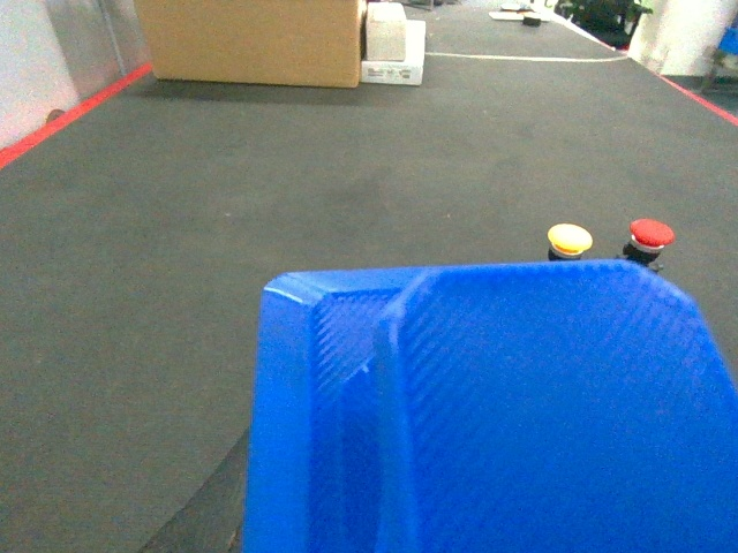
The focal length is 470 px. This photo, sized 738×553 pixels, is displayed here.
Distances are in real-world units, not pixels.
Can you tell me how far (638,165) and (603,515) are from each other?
33.51 inches

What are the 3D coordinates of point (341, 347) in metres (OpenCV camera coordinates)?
(-0.006, 0.010, 0.076)

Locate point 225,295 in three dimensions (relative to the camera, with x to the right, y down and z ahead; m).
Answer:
(-0.157, 0.008, 0.476)

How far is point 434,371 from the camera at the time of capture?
2.37 inches

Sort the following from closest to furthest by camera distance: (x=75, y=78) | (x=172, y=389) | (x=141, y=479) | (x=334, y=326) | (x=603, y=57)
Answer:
(x=334, y=326) → (x=141, y=479) → (x=172, y=389) → (x=75, y=78) → (x=603, y=57)

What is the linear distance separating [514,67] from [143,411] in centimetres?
123.8

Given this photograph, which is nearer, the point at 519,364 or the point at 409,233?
the point at 519,364

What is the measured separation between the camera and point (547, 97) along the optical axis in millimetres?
1042

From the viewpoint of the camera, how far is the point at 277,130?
833 millimetres

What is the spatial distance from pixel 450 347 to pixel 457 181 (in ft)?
2.177

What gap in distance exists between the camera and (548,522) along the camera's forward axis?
56mm

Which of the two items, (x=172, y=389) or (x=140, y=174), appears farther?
(x=140, y=174)

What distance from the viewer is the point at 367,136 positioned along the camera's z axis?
0.822m

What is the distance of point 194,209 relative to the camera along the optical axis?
611 millimetres

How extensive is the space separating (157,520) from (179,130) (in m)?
0.705

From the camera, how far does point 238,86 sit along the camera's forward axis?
102.2cm

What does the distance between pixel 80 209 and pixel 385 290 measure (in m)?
0.658

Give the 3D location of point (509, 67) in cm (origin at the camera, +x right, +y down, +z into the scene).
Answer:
(34.5, -59.0, 123.4)

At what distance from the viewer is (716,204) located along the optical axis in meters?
0.669

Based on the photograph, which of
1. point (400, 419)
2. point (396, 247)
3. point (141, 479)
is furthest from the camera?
point (396, 247)

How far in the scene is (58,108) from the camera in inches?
34.22

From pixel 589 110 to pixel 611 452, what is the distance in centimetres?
109.2

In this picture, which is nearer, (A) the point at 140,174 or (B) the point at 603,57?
(A) the point at 140,174
